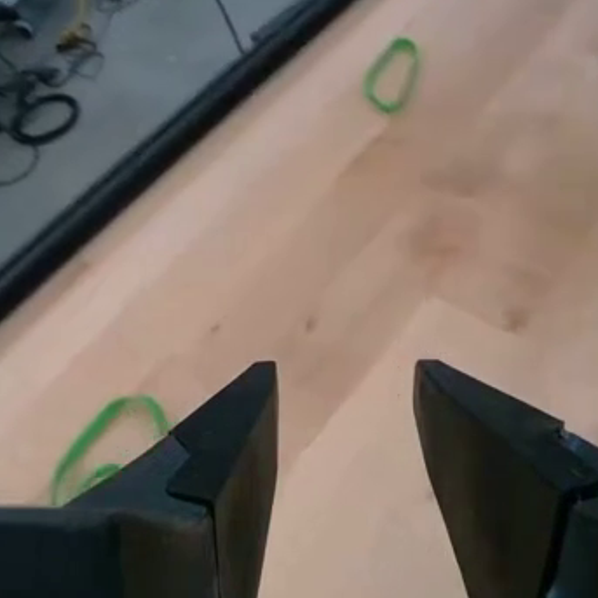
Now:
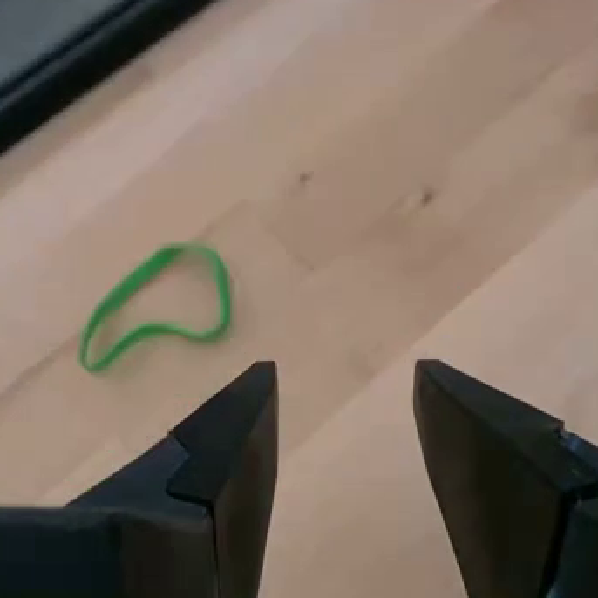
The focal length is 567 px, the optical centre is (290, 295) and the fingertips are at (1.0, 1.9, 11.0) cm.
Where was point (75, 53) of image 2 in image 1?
[33, 254]
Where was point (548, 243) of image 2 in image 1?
[401, 344]
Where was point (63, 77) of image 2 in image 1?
[18, 280]
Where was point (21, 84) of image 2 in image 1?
out of view
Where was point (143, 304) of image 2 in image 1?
[99, 451]
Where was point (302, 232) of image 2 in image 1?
[218, 371]
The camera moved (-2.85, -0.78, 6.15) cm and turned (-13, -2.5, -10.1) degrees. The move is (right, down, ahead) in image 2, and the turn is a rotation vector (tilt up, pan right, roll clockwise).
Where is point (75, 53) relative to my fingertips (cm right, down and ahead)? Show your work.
In image 1: (33, 254)
Lens distortion: small, but the shift is too small to rely on once the turn is undone
Estimated depth ≈ 27.4 cm
Right of the camera ≈ -10.5 cm
Down from the camera ≈ -11.8 cm
Offset = (right, down, depth) − fingertips = (-10.5, -11.8, 27.4) − (1.0, 1.9, 11.0) = (-11.5, -13.7, 16.4) cm
Between the fingers? no
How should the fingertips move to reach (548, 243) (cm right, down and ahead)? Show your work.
In image 1: (401, 344)
Lens distortion: small
Without the rotation = (401, 344) rotated by (13, 2.5, 10.1) degrees = (428, 236)
Parallax in x = 428 − 548 = -120 px
Pixels from centre = 428 − 290 = 138 px
Depth = (focal length × move right − pixels from centre × move ahead) / parallax = (567 × (-2.85) − 138 × 6.15) / (-120) = (-1615.95 − 848.7) / (-120) = -2464.65 / (-120) = 20.5 cm
Right of the camera = (x − centre x) × depth / focal length = (548 − 290) × 20.5 / 567 = 9.3 cm
Down from the camera = (y − centre y) × depth / focal length = (243 − 295) × 20.5 / 567 = -1.9 cm
Offset = (right, down, depth) − fingertips = (9.3, -1.9, 20.5) − (1.0, 1.9, 11.0) = (8.3, -3.8, 9.5) cm
Between the fingers? no
